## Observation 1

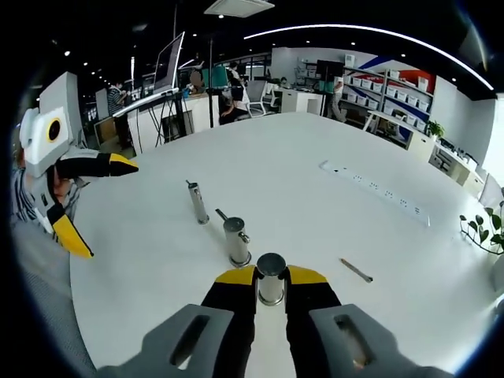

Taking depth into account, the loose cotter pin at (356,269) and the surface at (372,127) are 184 inches apart.
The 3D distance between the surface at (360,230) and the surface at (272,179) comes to 7 inches.
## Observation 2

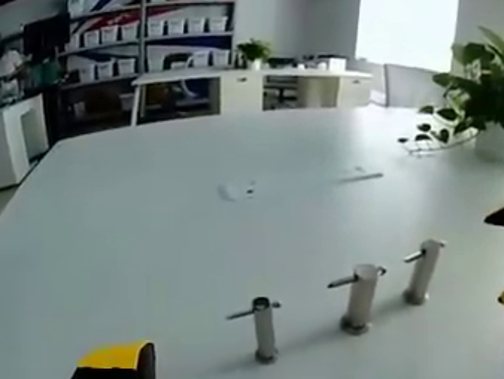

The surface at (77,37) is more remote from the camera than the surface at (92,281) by 155 inches.
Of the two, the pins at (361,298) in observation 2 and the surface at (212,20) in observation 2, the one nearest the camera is the pins at (361,298) in observation 2.
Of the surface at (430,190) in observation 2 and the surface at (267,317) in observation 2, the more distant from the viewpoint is the surface at (430,190) in observation 2.
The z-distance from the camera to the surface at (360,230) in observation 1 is 9 inches.
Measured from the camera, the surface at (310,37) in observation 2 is 205 inches away.
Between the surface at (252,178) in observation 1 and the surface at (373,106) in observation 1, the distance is 204 inches.
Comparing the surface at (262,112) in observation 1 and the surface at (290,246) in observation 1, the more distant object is the surface at (262,112) in observation 1.
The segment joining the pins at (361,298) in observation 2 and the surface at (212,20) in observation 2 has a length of 212 inches.
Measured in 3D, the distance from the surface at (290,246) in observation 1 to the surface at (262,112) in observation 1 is 102 inches.
